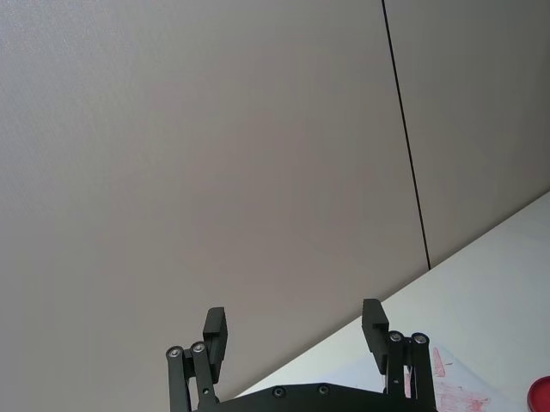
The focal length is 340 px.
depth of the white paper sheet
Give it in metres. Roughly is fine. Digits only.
0.32
